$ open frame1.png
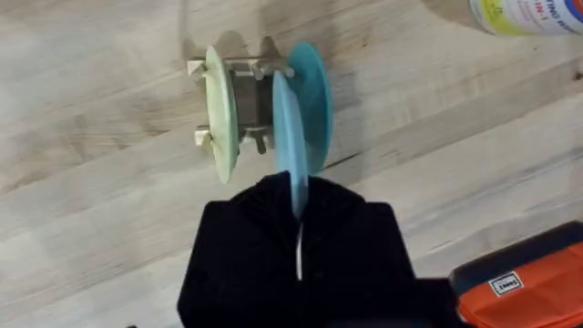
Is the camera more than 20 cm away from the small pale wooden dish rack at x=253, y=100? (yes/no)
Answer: Yes
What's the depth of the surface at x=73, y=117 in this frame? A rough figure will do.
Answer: It's about 32 cm away.
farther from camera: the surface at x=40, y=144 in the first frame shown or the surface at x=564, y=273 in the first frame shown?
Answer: The surface at x=564, y=273 in the first frame shown is the more distant one.
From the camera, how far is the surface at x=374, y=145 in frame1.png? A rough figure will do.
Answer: Maybe 38 cm.
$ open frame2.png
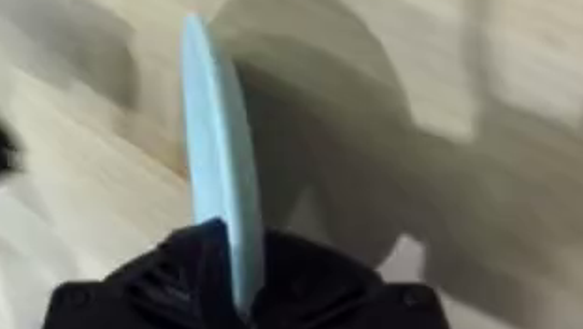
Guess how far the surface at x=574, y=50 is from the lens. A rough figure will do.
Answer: Looks like 17 cm.
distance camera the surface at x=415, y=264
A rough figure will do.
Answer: Maybe 23 cm.
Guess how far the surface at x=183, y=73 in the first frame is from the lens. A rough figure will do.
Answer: I'd say 33 cm.
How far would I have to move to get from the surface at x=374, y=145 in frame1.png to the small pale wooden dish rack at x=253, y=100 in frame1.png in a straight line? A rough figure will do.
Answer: It comes to 15 cm.
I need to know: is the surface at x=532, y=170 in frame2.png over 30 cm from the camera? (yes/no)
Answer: No
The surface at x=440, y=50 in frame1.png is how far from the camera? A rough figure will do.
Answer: Roughly 36 cm from the viewpoint.
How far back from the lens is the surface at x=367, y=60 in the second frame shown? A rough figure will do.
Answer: Depth: 21 cm.
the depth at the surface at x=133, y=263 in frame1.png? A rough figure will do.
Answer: Roughly 38 cm.
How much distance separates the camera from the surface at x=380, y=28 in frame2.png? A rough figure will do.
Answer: I'd estimate 20 cm.
